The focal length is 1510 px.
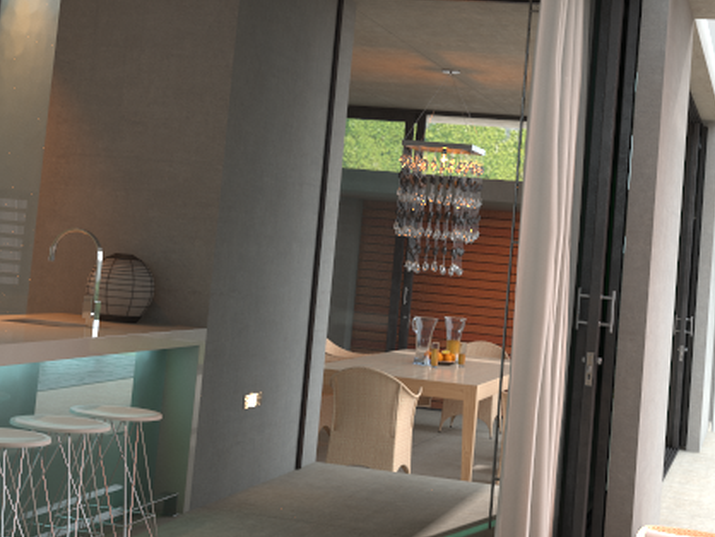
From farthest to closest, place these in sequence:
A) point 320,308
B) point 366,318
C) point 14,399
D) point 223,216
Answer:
1. point 366,318
2. point 320,308
3. point 223,216
4. point 14,399

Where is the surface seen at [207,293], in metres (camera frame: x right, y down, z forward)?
(-0.75, 0.12, 7.65)

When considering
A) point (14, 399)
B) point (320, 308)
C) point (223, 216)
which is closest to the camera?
point (14, 399)

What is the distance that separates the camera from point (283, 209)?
865 cm

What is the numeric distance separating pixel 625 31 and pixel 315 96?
2.28 meters

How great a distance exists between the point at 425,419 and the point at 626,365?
27.9ft

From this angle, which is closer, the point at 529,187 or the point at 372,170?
the point at 529,187

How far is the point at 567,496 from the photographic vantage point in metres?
7.14

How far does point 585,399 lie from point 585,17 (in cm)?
178

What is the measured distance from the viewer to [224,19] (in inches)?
301

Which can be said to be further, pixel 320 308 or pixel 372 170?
pixel 372 170

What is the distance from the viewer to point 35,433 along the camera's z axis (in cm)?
538

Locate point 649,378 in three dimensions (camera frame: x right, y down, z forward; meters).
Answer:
(1.43, 0.53, 7.52)

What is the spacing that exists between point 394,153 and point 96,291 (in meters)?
9.99

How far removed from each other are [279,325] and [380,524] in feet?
4.90

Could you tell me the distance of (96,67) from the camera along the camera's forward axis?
7.83 metres

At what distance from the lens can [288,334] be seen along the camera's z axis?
29.4 feet

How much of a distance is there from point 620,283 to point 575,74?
3.46 feet

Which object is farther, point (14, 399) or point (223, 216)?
point (223, 216)

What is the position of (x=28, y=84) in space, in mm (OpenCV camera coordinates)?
(-1828, -1021, 8335)

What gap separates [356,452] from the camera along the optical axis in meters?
10.5

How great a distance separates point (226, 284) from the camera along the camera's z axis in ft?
25.8

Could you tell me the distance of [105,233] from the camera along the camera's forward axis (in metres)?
7.80
